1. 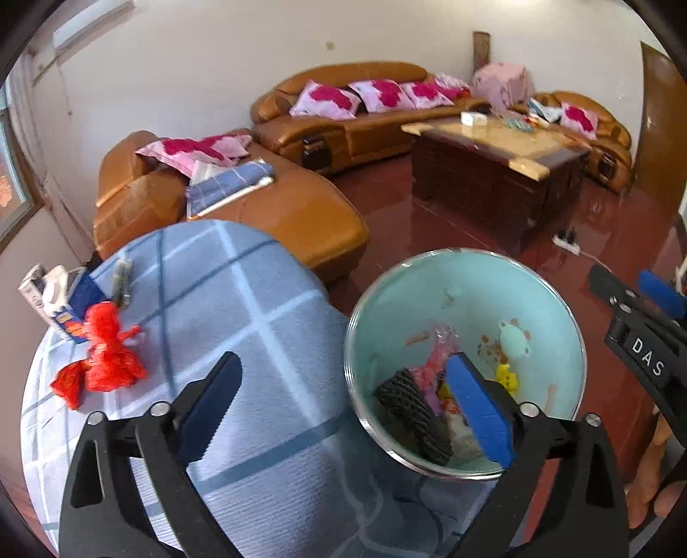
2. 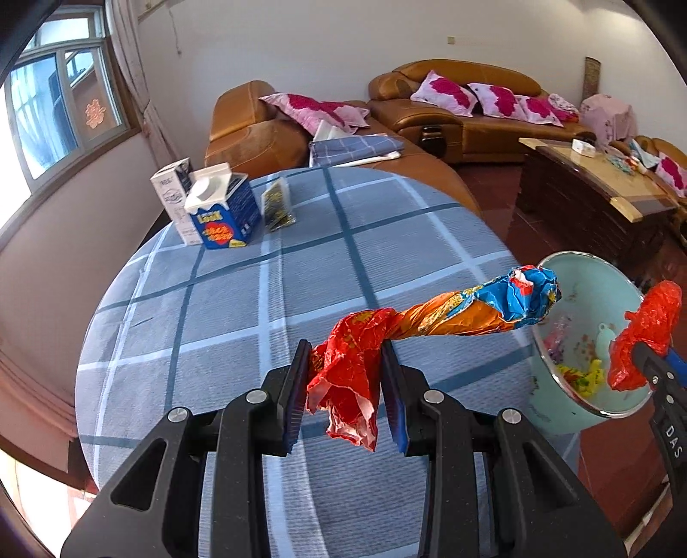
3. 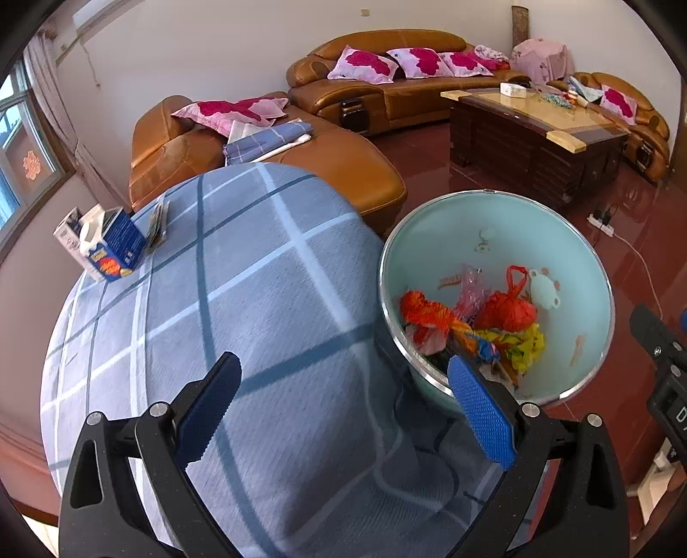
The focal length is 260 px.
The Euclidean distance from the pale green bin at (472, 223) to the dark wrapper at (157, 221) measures 434mm.
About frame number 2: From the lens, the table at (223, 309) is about 262mm away.
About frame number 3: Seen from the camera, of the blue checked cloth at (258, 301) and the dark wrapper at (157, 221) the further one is the dark wrapper.
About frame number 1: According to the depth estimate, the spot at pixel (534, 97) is 2063mm from the camera.
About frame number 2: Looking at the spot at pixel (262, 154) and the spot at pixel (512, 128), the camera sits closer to the spot at pixel (262, 154).
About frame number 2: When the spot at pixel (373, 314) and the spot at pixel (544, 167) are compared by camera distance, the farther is the spot at pixel (544, 167).
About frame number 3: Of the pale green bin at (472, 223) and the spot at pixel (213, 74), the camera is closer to the pale green bin at (472, 223).
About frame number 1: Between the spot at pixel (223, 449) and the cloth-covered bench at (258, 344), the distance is 88mm.
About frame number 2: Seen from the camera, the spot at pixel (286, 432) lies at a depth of 66mm.
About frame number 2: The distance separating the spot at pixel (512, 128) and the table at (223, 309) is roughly 2189mm.
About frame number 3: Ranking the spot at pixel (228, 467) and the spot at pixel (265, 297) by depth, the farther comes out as the spot at pixel (265, 297).
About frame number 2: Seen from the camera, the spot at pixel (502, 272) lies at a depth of 226mm.
